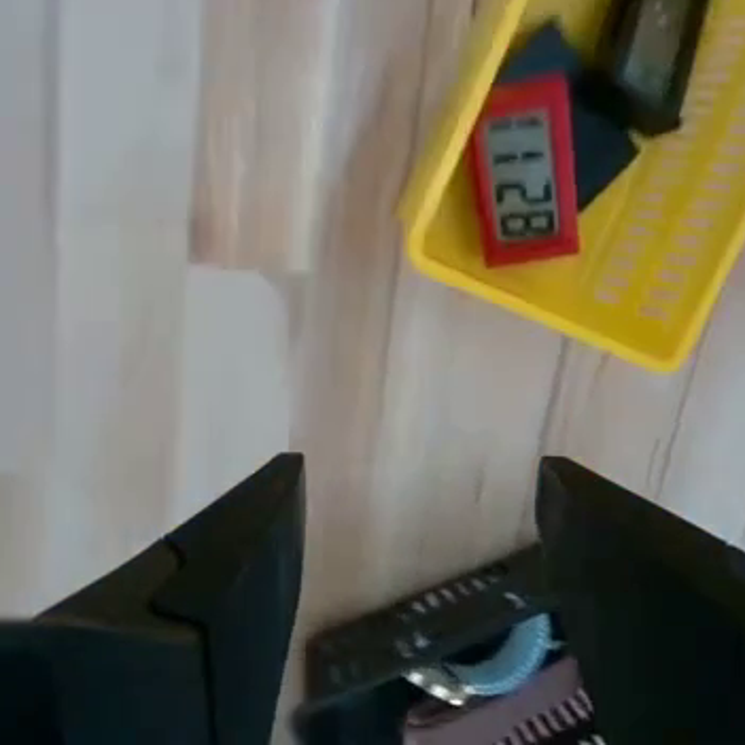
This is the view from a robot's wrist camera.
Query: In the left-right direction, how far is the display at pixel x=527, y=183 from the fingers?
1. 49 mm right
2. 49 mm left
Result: 1.
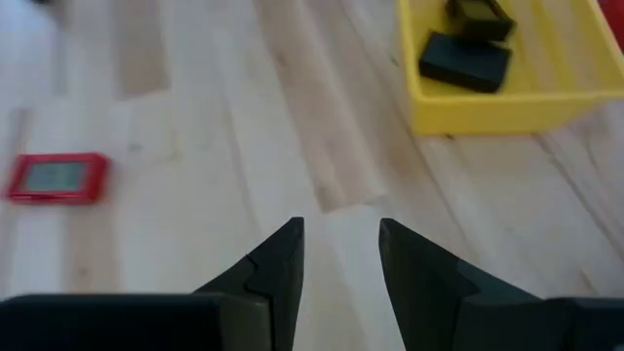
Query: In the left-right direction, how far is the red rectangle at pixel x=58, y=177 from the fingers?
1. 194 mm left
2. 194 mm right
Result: 1.
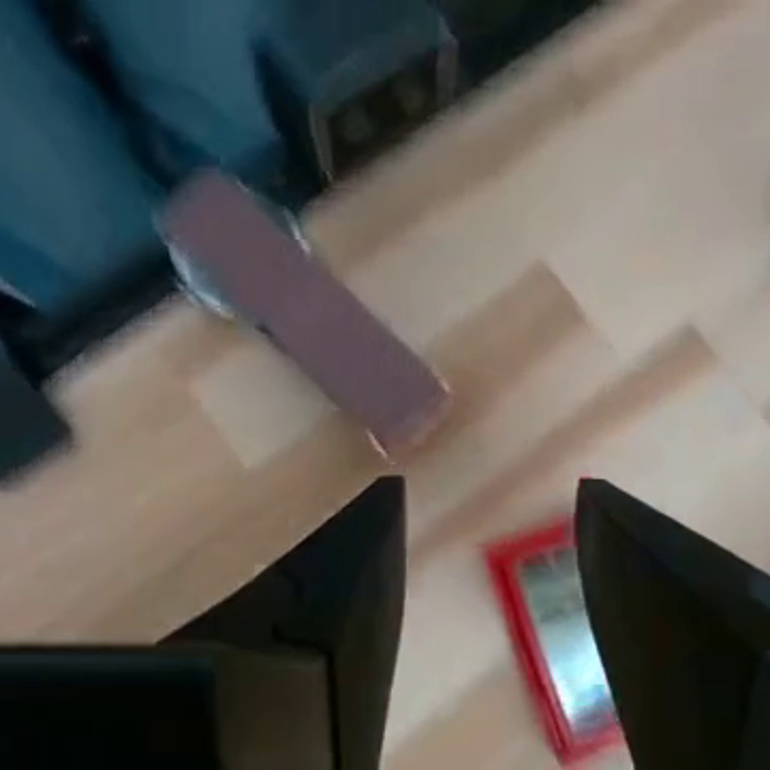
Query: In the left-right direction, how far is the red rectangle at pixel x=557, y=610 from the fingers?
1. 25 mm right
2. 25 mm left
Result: 1.
